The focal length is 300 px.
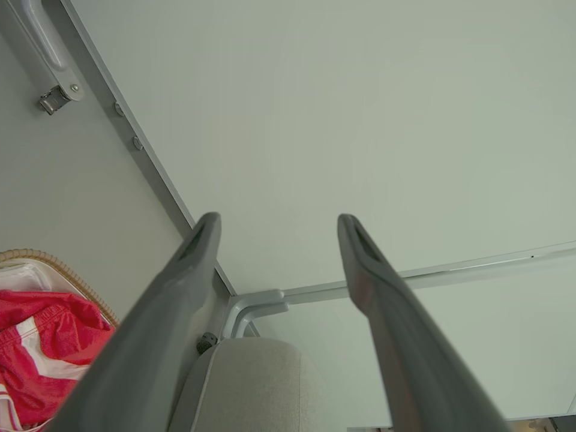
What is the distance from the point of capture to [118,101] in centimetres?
63.5

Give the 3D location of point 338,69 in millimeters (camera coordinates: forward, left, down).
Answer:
(575, -100, -291)

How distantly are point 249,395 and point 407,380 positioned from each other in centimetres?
66.5

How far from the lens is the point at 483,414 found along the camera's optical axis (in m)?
0.051

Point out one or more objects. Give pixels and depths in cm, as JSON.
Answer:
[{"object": "clothing", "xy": [23, 354], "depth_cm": 31.7}]

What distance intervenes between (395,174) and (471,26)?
313 millimetres

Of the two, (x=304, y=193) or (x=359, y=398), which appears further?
(x=359, y=398)

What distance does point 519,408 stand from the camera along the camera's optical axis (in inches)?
50.91

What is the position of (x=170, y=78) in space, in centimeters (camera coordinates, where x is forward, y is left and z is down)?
(60.0, 25.1, -29.5)

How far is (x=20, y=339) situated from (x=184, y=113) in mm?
508

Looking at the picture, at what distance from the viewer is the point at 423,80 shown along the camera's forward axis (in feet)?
1.881

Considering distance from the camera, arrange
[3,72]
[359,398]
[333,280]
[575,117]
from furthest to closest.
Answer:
[359,398], [333,280], [575,117], [3,72]

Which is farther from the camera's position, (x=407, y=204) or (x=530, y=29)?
(x=407, y=204)

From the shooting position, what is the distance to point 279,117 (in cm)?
63.8

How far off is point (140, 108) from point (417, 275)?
868 millimetres

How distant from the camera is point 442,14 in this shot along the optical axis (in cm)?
50.6

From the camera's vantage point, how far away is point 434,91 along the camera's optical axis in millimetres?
584

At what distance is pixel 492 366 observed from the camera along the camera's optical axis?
1122mm
